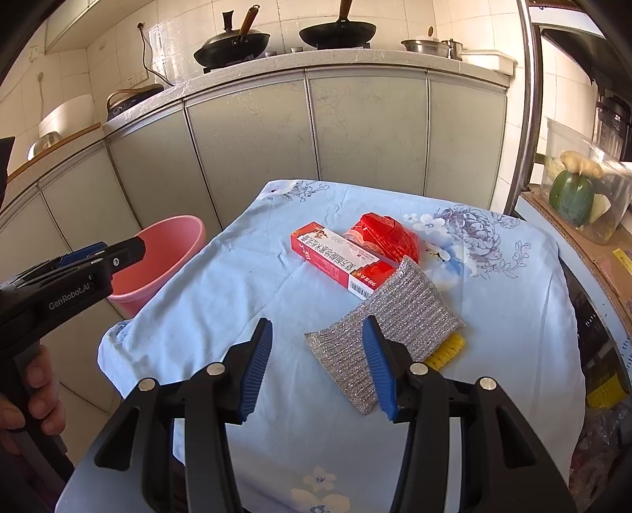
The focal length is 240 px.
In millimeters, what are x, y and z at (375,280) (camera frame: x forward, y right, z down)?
(234, 56, 19)

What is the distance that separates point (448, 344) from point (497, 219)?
24.3cm

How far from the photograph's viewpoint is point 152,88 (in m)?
0.660

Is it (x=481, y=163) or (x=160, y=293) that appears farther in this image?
(x=481, y=163)

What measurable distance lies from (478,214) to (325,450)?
1.195ft

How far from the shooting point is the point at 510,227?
0.932 ft

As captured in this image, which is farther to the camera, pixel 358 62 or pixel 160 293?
pixel 358 62

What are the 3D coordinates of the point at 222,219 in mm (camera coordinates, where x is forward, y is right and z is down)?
(874, -365, -160)

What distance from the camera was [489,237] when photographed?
11.51 inches

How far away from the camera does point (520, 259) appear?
9.78 inches

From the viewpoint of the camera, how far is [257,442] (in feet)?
0.479

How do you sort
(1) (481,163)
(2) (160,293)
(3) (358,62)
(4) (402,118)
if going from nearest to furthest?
(2) (160,293), (3) (358,62), (4) (402,118), (1) (481,163)

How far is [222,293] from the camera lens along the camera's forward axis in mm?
273

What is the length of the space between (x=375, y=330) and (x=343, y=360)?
0.338 ft

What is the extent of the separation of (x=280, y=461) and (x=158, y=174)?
3.056ft

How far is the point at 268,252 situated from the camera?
322 mm

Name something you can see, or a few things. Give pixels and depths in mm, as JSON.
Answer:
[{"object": "blue floral cloth", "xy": [221, 300], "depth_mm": 265}, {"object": "yellow sponge", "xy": [446, 349], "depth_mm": 181}]

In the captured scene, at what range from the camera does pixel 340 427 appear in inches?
6.03
